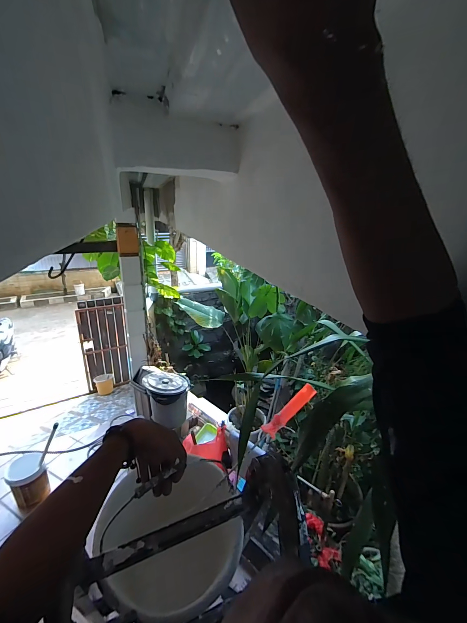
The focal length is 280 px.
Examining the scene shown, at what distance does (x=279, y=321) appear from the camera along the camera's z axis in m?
1.964

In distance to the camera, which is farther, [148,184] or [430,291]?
[148,184]

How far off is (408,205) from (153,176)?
2.406 m

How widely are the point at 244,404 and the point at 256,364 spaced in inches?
14.30

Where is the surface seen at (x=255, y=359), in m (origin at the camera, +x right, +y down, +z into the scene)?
(0.197, 0.428, 2.446)

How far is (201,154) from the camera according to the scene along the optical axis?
0.872 m

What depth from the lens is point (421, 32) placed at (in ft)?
0.990

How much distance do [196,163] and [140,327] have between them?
6.788 feet

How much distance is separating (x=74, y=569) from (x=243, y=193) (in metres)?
0.876

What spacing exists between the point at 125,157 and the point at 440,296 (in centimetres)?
86.8

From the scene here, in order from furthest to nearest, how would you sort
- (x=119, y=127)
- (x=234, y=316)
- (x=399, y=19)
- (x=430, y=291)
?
(x=234, y=316)
(x=119, y=127)
(x=399, y=19)
(x=430, y=291)

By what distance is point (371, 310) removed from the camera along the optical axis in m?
0.290

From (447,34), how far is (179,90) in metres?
0.516

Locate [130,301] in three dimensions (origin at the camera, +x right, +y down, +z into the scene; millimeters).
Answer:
(-976, -91, 2598)

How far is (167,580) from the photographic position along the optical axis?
637 millimetres

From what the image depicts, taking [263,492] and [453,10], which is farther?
[263,492]

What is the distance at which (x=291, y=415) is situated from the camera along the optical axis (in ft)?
2.133

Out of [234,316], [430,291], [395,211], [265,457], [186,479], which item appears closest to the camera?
[395,211]

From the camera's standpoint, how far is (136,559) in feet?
1.532

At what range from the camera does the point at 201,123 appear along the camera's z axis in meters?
0.814

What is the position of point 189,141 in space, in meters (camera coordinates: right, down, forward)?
(-0.134, -0.523, 0.846)

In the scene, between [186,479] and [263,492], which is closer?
[263,492]

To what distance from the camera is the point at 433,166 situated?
1.080 feet
